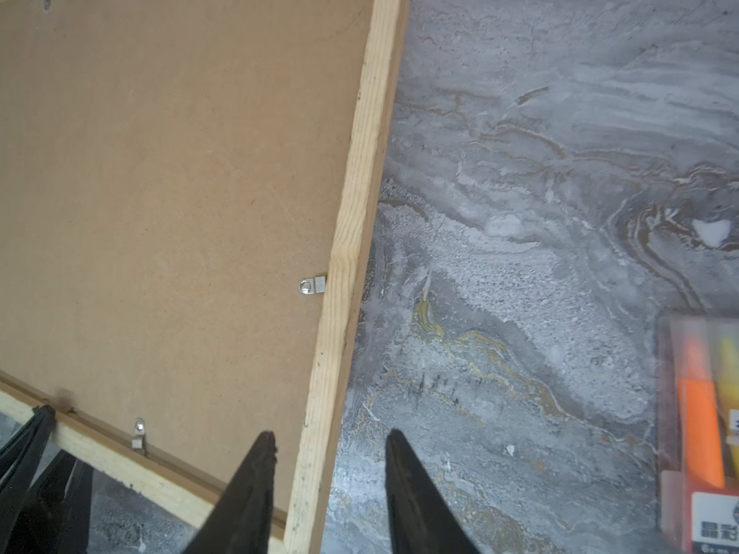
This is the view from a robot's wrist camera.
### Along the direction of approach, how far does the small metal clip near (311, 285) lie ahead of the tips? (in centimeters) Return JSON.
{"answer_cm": 8.8}

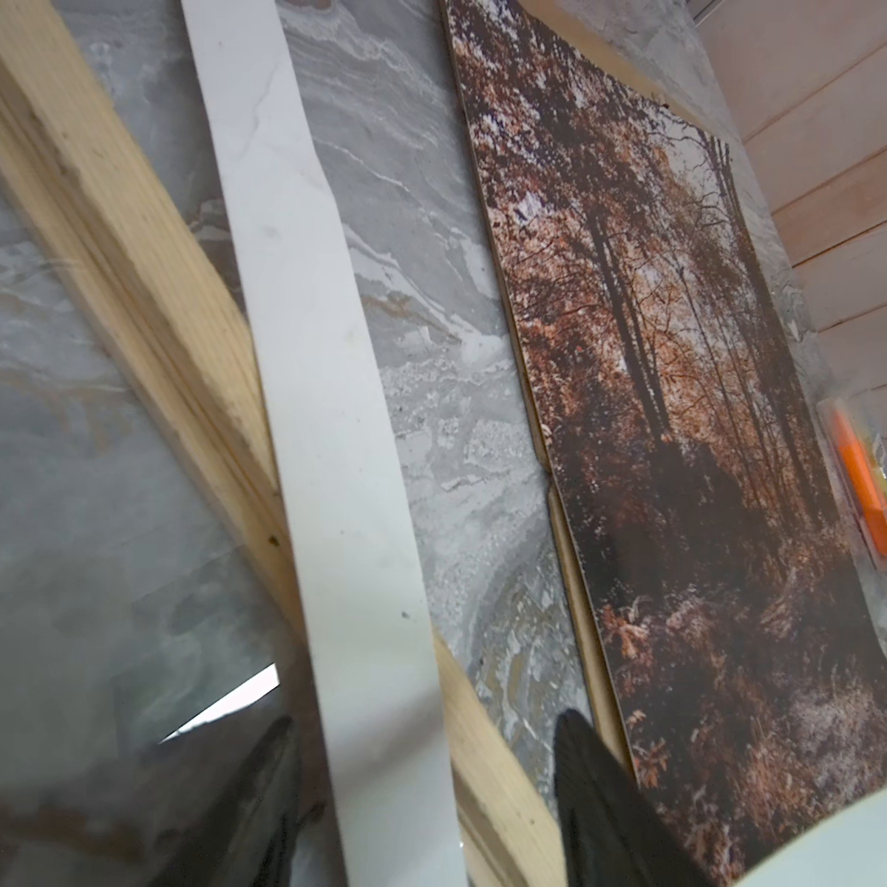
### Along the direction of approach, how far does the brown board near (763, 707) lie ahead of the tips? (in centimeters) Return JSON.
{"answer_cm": 9.0}

